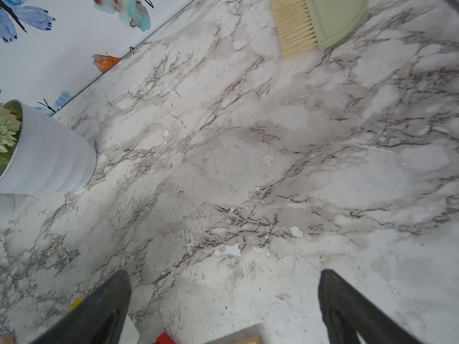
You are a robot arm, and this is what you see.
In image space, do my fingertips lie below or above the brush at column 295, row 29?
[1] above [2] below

[2]

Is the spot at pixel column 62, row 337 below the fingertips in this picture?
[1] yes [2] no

[1]

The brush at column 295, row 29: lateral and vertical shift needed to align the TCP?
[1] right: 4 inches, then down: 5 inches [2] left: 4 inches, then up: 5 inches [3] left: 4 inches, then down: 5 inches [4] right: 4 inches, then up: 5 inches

[4]

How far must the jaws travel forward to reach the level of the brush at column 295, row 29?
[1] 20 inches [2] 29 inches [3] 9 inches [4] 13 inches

[3]

